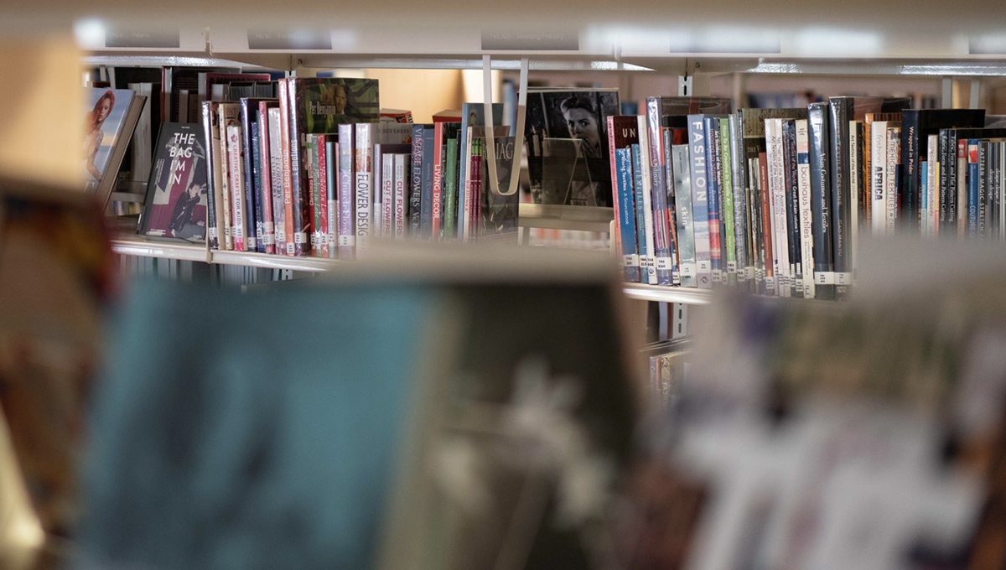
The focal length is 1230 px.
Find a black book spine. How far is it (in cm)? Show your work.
Position in the image: (839, 191)
Edges: (837, 101), (841, 296)
Size in the image = √((841 - 837)² + (296 - 101)²) = 195 px
Physical size ≈ 32.5 cm
Distance = focal length × physical size / size in the image = 1230 × 32.5 / 195 = 205.0 cm
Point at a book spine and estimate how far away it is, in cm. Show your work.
Position in the image: (821, 200)
Edges: (815, 104), (827, 298)
Size in the image = √((827 - 815)² + (298 - 104)²) = 194 px
Physical size ≈ 32.6 cm
Distance = focal length × physical size / size in the image = 1230 × 32.6 / 194 = 206.7 cm
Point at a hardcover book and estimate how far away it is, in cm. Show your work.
Position in the image: (177, 185)
Edges: (171, 236), (184, 124)
Size in the image = √((184 - 171)² + (236 - 124)²) = 113 px
Physical size ≈ 23.5 cm
Distance = focal length × physical size / size in the image = 1230 × 23.5 / 113 = 255.8 cm
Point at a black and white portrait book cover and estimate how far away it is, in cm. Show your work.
Position in the image: (569, 145)
Edges: (568, 89), (570, 205)
Size in the image = √((570 - 568)² + (205 - 89)²) = 116 px
Physical size ≈ 22.5 cm
Distance = focal length × physical size / size in the image = 1230 × 22.5 / 116 = 238.6 cm
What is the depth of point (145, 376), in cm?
106.6
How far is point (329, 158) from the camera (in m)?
2.36
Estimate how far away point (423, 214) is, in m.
2.33
